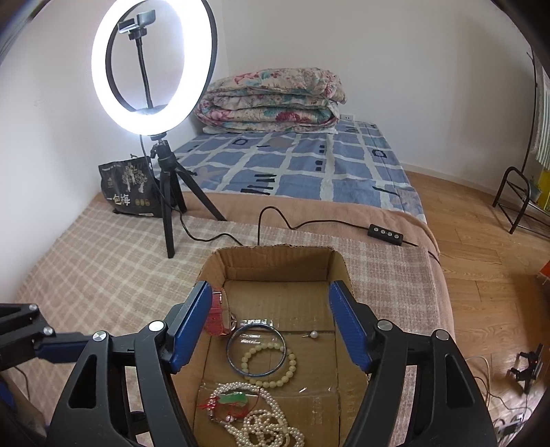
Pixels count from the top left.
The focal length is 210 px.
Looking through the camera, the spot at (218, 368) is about 20 cm away.
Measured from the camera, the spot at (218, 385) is 18 cm away.
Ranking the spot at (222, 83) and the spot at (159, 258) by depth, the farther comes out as the spot at (222, 83).
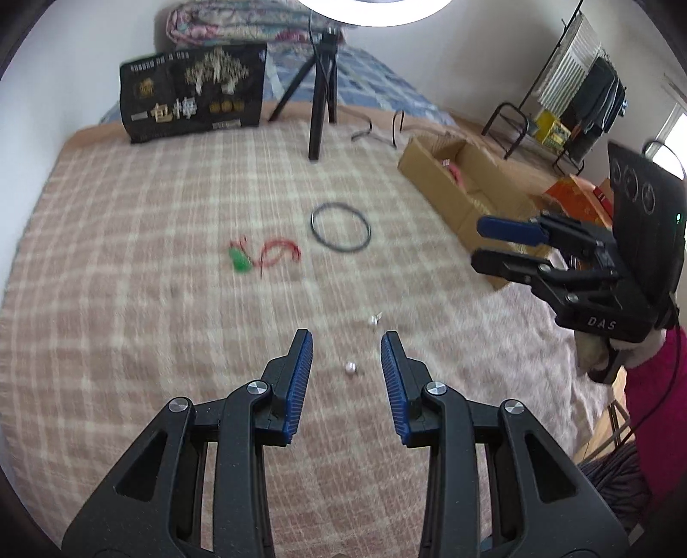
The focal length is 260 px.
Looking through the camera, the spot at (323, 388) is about 20 cm away.
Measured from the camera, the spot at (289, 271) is 25 cm away.
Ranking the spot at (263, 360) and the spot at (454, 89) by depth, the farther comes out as the spot at (454, 89).
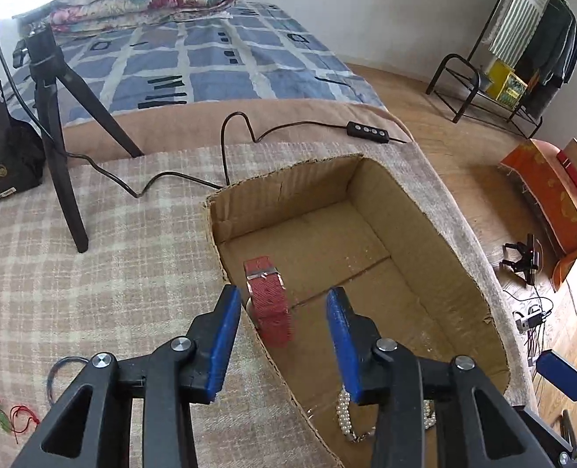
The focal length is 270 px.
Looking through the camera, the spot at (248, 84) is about 42 cm away.
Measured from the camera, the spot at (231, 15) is 72 cm away.
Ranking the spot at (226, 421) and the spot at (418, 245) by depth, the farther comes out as the spot at (418, 245).
